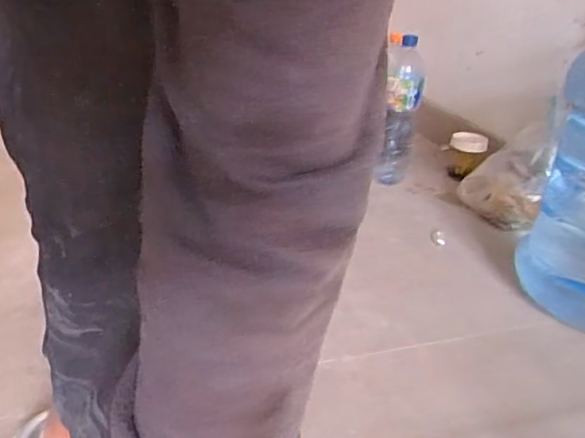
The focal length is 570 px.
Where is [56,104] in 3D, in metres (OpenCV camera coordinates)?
(-0.104, -0.051, 0.251)

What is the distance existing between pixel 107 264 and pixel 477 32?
121.8 cm

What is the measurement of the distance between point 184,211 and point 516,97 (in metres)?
1.158

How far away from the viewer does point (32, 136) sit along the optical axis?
0.887ft

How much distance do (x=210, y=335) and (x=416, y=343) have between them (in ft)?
1.902

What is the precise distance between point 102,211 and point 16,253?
777mm

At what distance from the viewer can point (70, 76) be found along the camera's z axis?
0.245 meters

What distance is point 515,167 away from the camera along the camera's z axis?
3.811 ft

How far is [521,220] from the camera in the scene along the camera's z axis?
1041mm

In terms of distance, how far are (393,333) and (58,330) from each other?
491 mm

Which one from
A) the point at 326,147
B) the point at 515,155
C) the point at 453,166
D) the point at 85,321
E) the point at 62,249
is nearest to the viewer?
the point at 326,147

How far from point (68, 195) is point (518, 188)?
1008 mm

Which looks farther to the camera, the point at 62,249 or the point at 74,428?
the point at 74,428

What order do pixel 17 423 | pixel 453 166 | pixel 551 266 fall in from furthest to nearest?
pixel 453 166 → pixel 551 266 → pixel 17 423

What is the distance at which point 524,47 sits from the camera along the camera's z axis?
1216mm

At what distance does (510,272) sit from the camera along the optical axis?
0.928m

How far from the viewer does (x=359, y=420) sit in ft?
2.025

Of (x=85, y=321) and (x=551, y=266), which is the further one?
(x=551, y=266)

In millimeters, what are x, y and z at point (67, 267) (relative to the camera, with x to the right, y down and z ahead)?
(-126, 27, 321)

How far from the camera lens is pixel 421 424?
620 mm

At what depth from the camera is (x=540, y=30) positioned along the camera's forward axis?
117.0cm

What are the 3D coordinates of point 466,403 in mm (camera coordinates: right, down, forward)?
(206, 219, 681)

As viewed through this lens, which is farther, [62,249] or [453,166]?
[453,166]
